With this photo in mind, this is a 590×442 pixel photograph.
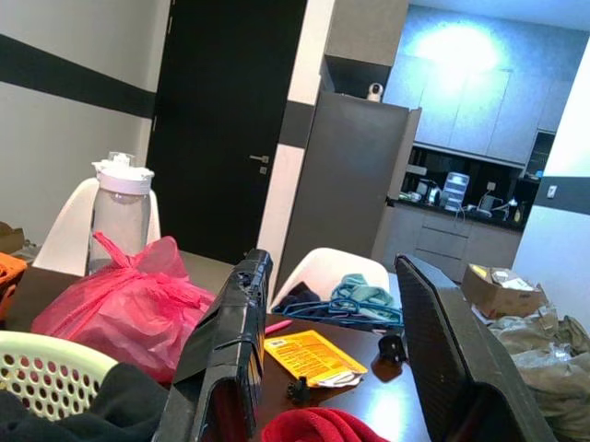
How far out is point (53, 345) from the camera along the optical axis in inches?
12.23

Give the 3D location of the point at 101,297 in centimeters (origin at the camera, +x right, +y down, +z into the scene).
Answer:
(-21.7, 9.2, 40.7)

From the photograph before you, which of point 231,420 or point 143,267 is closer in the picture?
point 231,420

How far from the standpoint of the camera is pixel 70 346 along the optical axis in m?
0.312

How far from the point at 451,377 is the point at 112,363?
311mm

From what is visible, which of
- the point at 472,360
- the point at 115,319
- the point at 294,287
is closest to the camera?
the point at 472,360

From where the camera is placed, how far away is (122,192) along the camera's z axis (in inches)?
19.04

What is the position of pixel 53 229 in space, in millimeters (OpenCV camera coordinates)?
(-711, 42, 1065)

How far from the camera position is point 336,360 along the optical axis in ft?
1.775

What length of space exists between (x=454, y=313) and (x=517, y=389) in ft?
0.057

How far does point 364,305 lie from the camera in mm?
891

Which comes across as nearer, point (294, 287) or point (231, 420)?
point (231, 420)

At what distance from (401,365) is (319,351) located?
5.19 inches

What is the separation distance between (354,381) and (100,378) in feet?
1.058

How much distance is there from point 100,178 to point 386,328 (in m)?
0.644

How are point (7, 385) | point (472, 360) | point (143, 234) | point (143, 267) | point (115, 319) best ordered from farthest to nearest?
point (143, 234), point (143, 267), point (115, 319), point (7, 385), point (472, 360)

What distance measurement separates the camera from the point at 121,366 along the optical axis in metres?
0.296

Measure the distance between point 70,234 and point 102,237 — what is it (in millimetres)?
755

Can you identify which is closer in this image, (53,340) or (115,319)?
(53,340)

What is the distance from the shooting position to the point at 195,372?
0.217 feet

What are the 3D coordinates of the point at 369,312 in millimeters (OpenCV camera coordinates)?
(170, 230, 871)

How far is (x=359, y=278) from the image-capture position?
989 mm

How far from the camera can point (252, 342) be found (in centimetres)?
7.3
